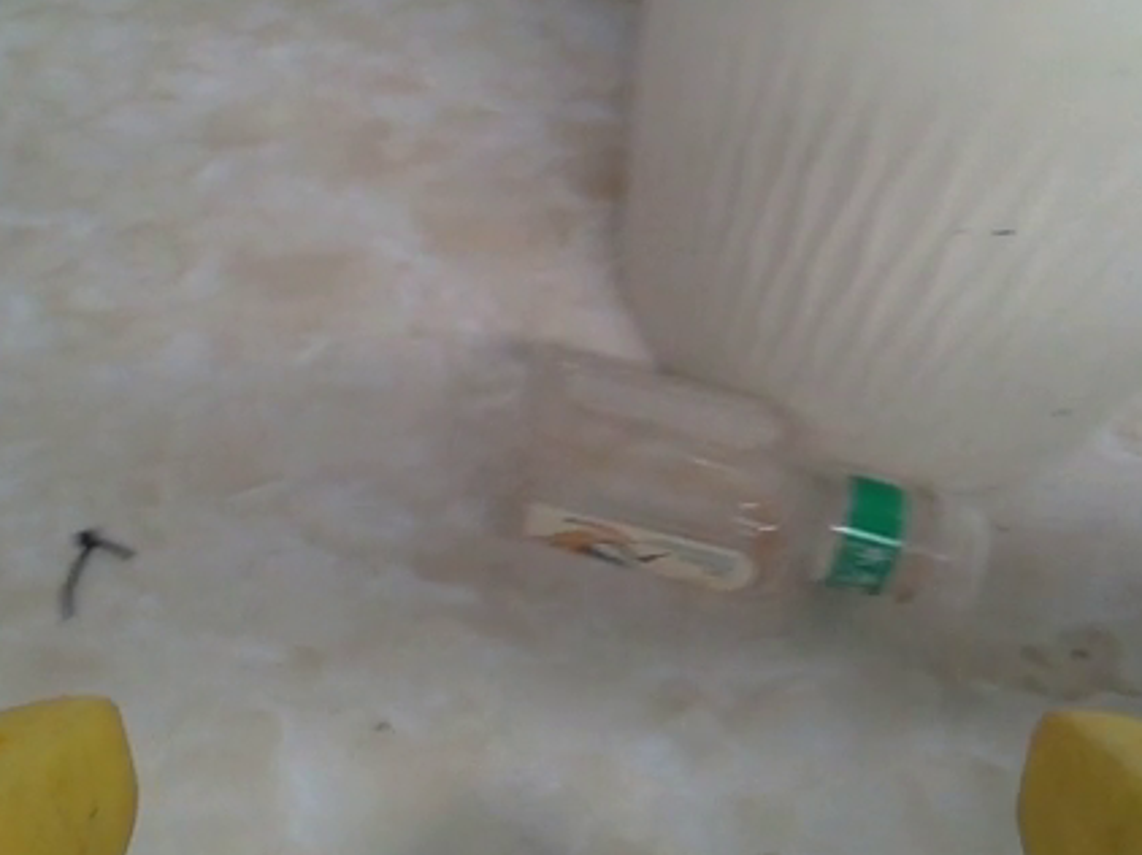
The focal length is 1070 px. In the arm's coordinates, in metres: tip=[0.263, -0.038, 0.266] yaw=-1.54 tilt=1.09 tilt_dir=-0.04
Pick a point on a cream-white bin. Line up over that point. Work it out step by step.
Cream-white bin: at (1010, 77)
Spot straight below the gripper: below the image
Offset right in the image: about 0.104 m
Offset up in the image: about 0.165 m
Image right, in the arm's axes = (cos(yaw), sin(yaw)) = (cos(-1.54), sin(-1.54)) = (0.031, -1.000)
Image up, in the arm's axes = (-sin(yaw), cos(yaw)) = (1.000, 0.031)
Move = offset right * image right + offset up * image up = 0.104 * (0.031, -1.000) + 0.165 * (1.000, 0.031) = (0.168, -0.099) m
Goal = tip + move = (0.263, -0.038) + (0.168, -0.099) = (0.431, -0.137) m
Length of the move = sqrt(0.168^2 + (-0.099)^2) = 0.195 m
Lined up to begin with (within 0.02 m)? 0.195 >= 0.02, so no
